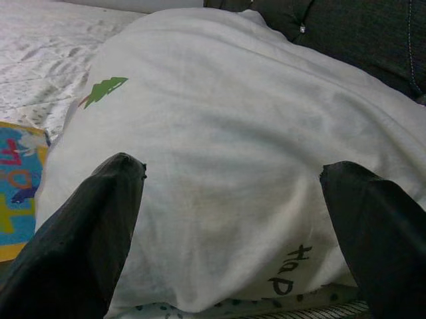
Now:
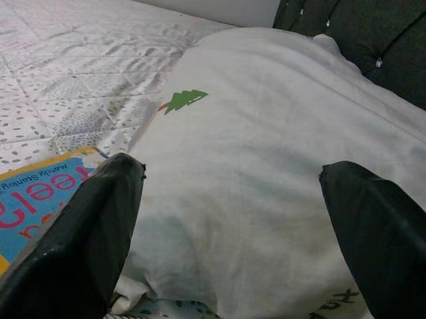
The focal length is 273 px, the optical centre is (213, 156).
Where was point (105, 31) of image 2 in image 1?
[18, 35]
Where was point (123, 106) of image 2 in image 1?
[50, 113]
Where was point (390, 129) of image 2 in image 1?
[313, 81]
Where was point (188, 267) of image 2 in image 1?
[137, 265]
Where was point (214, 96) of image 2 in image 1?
[135, 80]
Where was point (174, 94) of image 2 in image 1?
[94, 85]
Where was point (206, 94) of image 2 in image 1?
[126, 79]
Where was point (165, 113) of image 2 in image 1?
[85, 108]
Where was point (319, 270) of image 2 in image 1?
[270, 235]
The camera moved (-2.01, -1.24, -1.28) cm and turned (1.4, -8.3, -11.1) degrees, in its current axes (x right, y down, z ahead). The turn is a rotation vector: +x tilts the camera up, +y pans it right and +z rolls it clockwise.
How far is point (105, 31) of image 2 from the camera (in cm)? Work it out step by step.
In image 1: (18, 35)
Lens distortion: small
Corrected for the turn = (18, 35) rotated by (-1.4, 8.3, 11.1) degrees = (97, 24)
Disparity in x = 97 − 105 = -8 px, too small to triangulate
Depth by eye ≈ 81.9 cm
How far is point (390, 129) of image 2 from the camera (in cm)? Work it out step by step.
In image 1: (313, 81)
Lens distortion: small
Corrected for the turn = (313, 81) rotated by (-1.4, 8.3, 11.1) degrees = (373, 109)
Disparity in y = 109 − 129 = -20 px
Pixels from centre = 109 − 156 = -47 px
Depth = (focal length × move down − pixels from centre × move ahead) ÷ disparity = (273 × (-1.24) − (-47) × (-1.28)) ÷ (-20) = (-338.52 − 60.16) ÷ (-20) = -398.68 ÷ (-20) = 19.9 cm
